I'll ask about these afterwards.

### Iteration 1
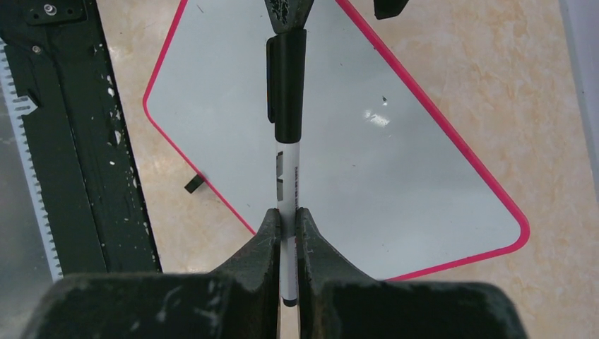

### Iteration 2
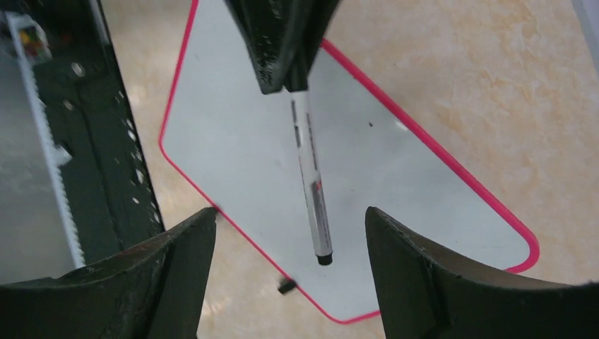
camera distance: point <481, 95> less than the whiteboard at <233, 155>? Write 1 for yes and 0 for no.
0
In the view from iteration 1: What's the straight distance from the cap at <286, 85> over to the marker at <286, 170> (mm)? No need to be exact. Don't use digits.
Thirty-five millimetres
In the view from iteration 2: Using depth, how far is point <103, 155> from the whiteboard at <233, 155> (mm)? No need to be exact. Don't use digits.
Two hundred thirty-two millimetres
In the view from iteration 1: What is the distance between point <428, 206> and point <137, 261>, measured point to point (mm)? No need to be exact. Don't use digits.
Three hundred seventy-five millimetres
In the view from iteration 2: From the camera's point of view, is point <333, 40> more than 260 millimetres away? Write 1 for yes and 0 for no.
1
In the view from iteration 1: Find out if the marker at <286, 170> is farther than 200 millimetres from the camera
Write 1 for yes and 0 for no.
0
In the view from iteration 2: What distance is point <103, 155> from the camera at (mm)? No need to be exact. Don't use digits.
Four hundred forty-one millimetres
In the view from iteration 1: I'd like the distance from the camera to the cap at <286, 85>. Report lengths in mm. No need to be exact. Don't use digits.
One hundred ten millimetres
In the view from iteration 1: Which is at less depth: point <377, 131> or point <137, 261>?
Point <377, 131>
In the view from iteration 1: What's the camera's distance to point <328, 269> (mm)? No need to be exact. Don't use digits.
Seventy-five millimetres
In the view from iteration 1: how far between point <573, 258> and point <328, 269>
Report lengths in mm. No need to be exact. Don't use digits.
Six hundred thirty-eight millimetres
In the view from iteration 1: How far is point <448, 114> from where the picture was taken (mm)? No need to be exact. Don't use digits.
Four hundred seventy-five millimetres
